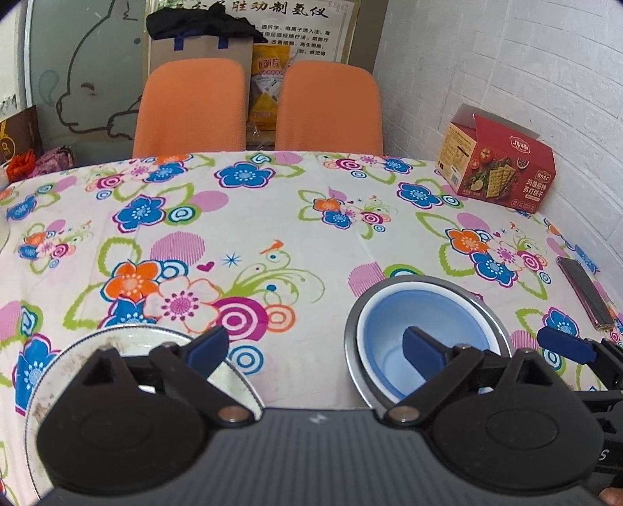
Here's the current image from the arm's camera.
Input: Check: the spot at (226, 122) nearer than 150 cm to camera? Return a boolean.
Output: true
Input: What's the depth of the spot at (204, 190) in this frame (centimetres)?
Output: The depth is 37.1 cm.
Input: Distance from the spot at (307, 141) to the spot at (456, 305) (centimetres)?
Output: It's about 81.0 cm.
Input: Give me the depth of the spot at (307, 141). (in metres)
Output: It's roughly 0.890 m from the lens.
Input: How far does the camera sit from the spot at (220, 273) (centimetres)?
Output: 26.8 cm, roughly.
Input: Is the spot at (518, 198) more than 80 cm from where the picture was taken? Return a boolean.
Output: false
